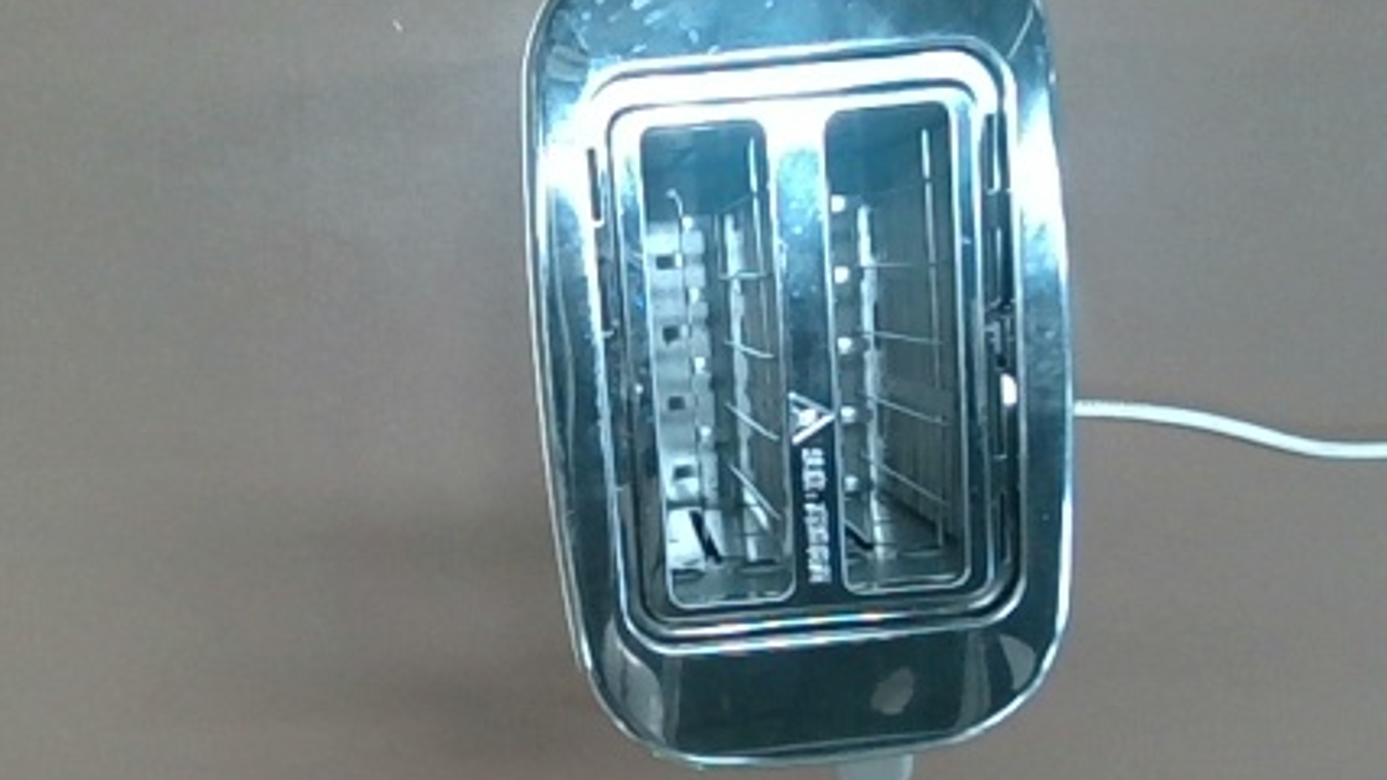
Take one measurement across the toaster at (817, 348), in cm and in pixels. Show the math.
Physical span ≈ 15.4 cm
Edge pixels: (537, 365), (1068, 334)
Span in the image = √((1068 − 537)² + (365 − 334)²) = 532 px
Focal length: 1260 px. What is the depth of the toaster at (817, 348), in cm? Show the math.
Distance from the camera = focal length × physical span ÷ span in the image = 1260 × 15.4 ÷ 532 = 36.5 cm
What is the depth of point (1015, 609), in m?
0.372
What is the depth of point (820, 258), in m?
0.359
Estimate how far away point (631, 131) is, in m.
0.353
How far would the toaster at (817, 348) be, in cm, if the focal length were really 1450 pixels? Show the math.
Distance from the camera = focal length × physical span ÷ span in the image = 1450 × 15.4 ÷ 532 = 42.0 cm
